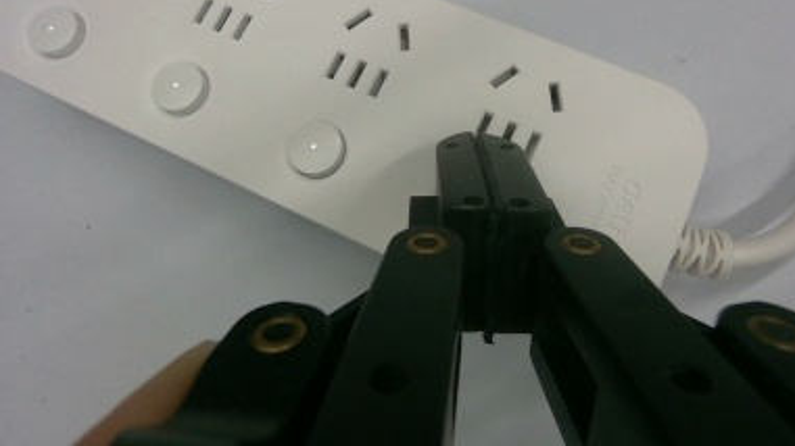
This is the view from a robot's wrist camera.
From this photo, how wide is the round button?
1.5 centimetres.
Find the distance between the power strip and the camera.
12.2 centimetres.
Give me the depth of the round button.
11.5 centimetres.
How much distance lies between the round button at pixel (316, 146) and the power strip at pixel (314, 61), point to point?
2.5 centimetres.
